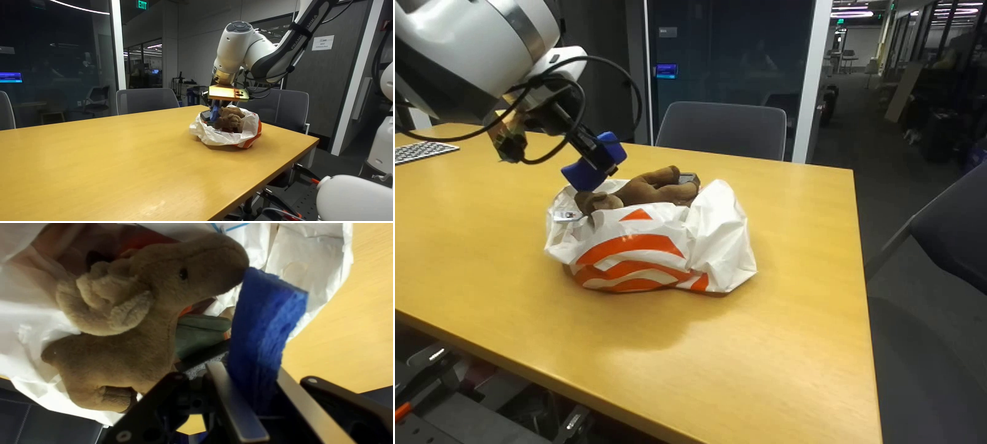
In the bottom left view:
- Let me know the depth of the brown plush animal seen at (122, 355).
- 162 millimeters
- How far away from the viewer does pixel (287, 384) sit?
- 107 millimeters
- what is distance of pixel (366, 342) to the camera
- 423 millimeters
- Estimate depth: pixel (59, 252).
- 204 millimeters
- How far is pixel (10, 375) from where the picture was taken?
- 159 millimeters
- Work out how far the brown plush animal seen at (122, 355) is from pixel (366, 342).
- 452 millimeters
- Verify: the blue sponge seen at (261, 324) has smaller depth from the camera than pixel (312, 330).
- yes
